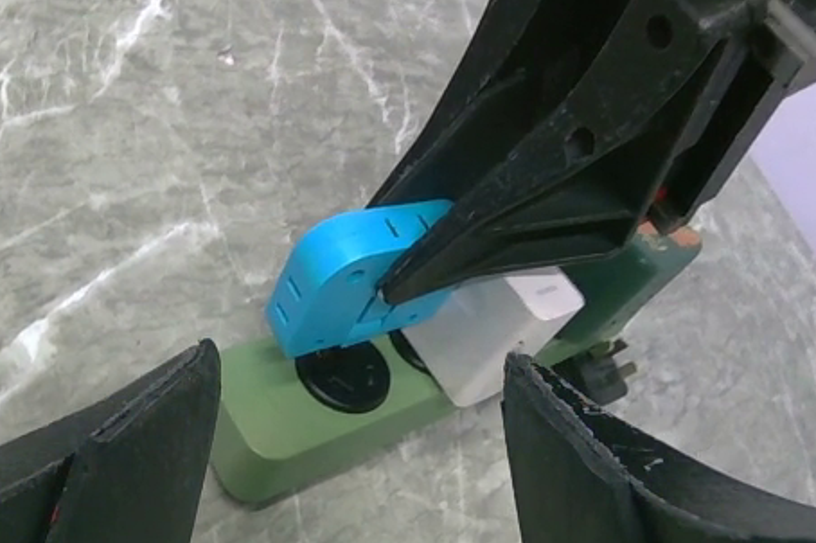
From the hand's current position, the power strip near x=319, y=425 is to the left.
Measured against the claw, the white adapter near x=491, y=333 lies right.
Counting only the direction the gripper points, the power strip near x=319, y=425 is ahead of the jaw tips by 0.032 m.
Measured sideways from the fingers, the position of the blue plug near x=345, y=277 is 0.007 m left.
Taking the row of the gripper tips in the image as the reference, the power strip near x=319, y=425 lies below it.
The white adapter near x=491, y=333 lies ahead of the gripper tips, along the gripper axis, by 0.057 m.
